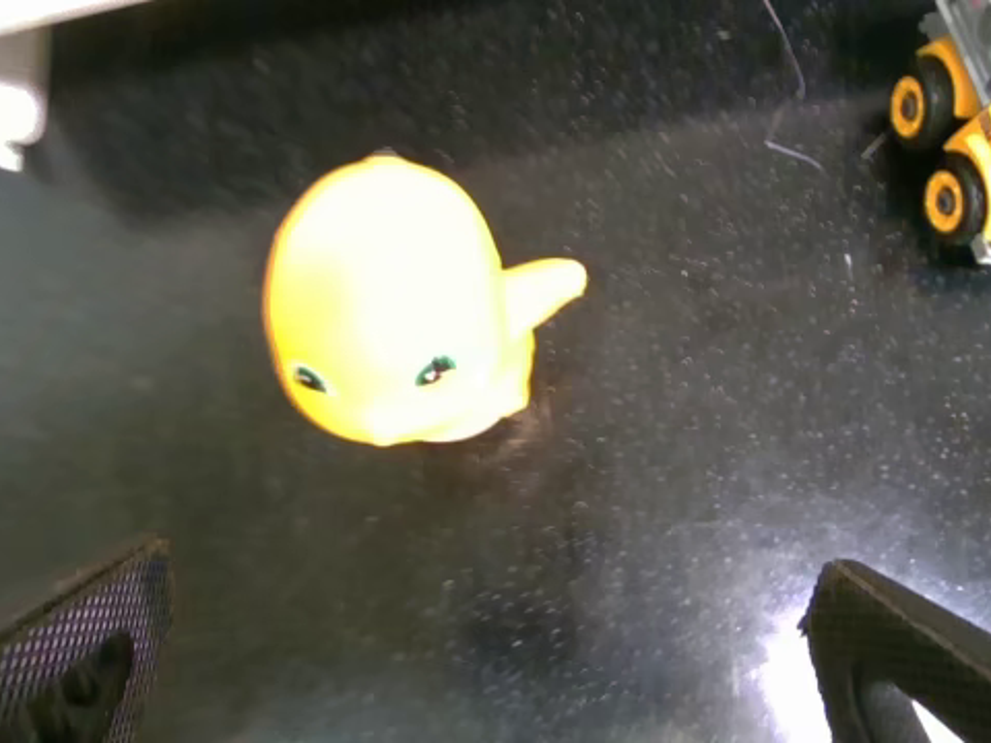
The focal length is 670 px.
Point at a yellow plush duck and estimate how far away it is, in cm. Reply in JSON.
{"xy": [401, 316], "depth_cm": 14.5}
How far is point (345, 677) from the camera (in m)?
0.258
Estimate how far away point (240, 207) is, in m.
0.324
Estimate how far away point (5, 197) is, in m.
0.353
